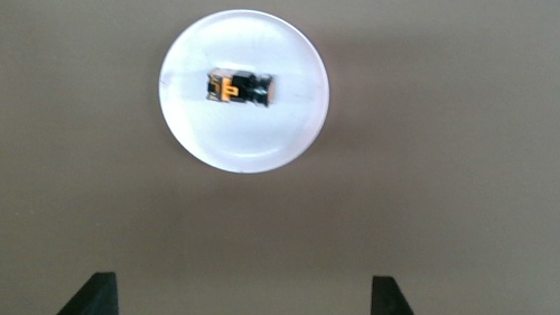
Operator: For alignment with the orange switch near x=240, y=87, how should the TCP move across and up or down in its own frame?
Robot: Left by 0.025 m; up by 0.068 m.
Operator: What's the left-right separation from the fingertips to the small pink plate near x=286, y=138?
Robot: Right by 0.025 m.
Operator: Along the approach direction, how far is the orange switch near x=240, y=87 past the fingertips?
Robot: 0.300 m.
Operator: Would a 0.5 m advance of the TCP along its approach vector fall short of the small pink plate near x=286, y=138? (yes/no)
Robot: No.
